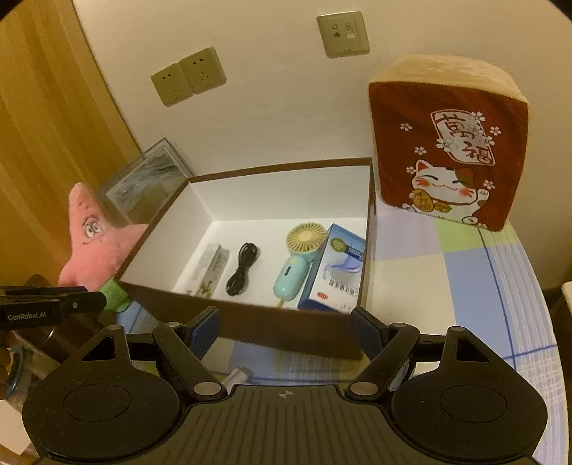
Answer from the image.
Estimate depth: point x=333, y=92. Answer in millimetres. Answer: About 462 mm from the camera.
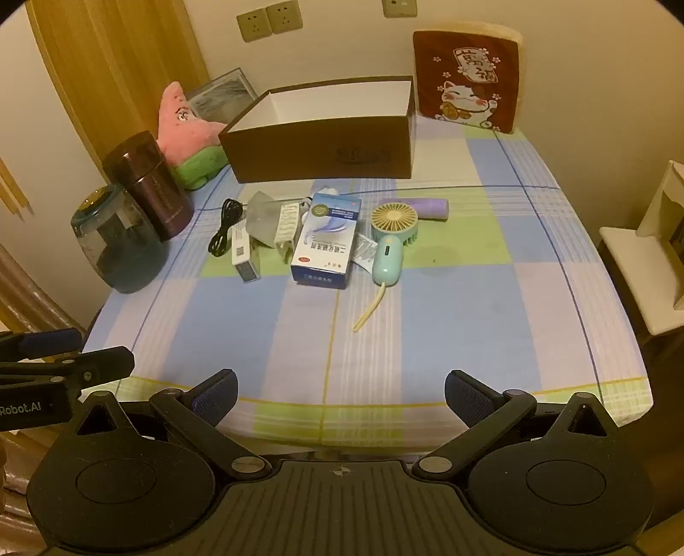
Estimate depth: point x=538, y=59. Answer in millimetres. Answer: About 566 mm from the camera.
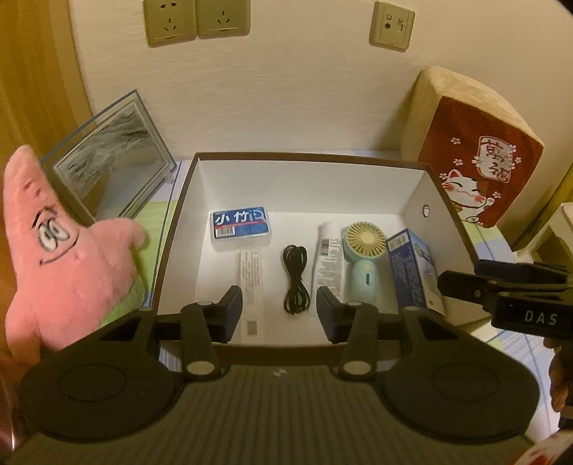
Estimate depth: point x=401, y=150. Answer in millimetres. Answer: About 540 mm from the camera.
